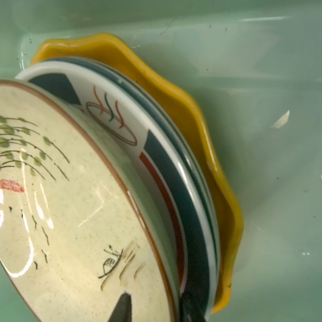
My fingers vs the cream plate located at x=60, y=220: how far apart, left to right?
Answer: left by 0.059 m
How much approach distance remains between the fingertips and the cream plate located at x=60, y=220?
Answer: approximately 0.056 m
